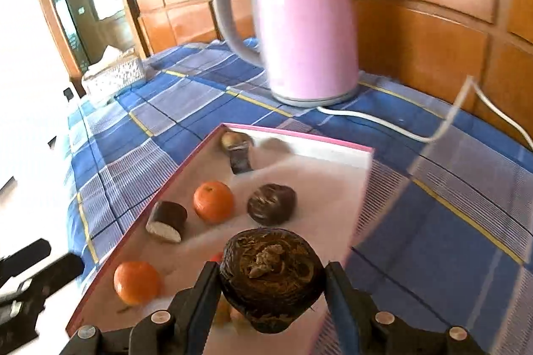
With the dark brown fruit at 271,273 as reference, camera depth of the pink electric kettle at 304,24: farther.
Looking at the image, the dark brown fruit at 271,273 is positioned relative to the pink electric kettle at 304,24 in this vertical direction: down.
